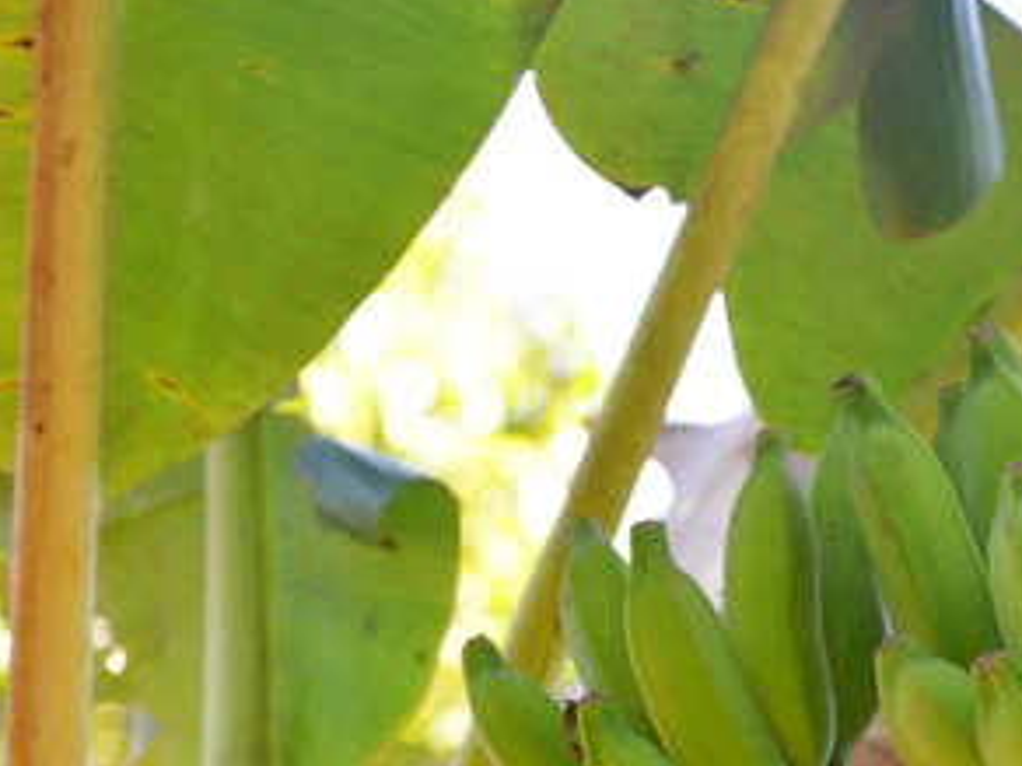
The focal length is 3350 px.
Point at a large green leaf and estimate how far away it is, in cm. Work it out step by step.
Pixel: (316, 606)
Edges: (117, 687), (456, 526)
Size in pixels = √((456 - 117)² + (687 - 526)²) = 375 px
Physical size ≈ 19.6 cm
Depth = focal length × physical size / size in pixels = 3350 × 19.6 / 375 = 175.1 cm
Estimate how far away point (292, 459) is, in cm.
175.3
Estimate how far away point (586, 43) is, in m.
1.610
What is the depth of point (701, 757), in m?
1.244
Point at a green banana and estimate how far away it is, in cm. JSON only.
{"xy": [778, 610], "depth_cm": 128.0}
